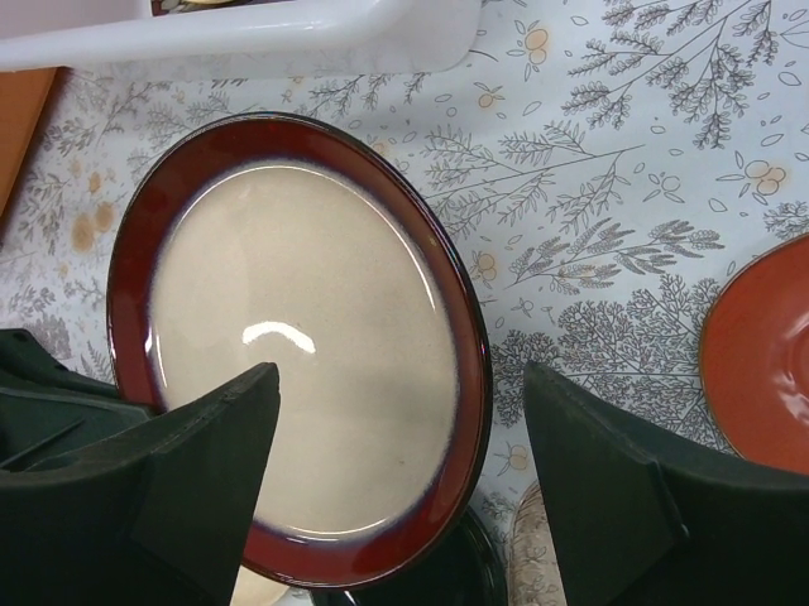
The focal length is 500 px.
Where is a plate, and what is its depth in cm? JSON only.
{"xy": [234, 148], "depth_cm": 21.3}
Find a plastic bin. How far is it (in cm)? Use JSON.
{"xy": [116, 38], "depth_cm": 26.4}
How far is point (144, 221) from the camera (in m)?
0.241
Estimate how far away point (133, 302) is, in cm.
25.7
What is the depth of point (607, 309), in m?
0.268
